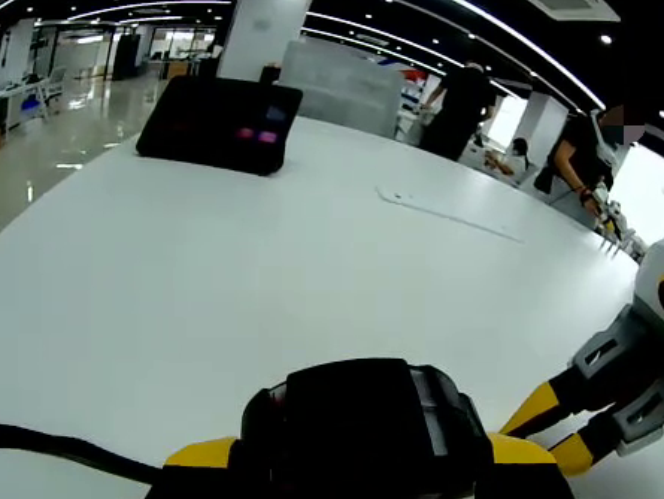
pixel (597,281) observed depth = 54.7 centimeters
line length pixel (139,395) to pixel (233,183) = 31.3 centimeters
pixel (334,350) z-depth = 20.8 centimeters
pixel (126,380)/pixel (572,96) closer to camera = Pixel (126,380)
dist pixel (126,380) to pixel (334,350) = 14.1 centimeters
true distance pixel (597,281) to pixel (572,96) = 600.8 centimeters
nearest pick (pixel (233,183), pixel (482,395)) = Pixel (482,395)
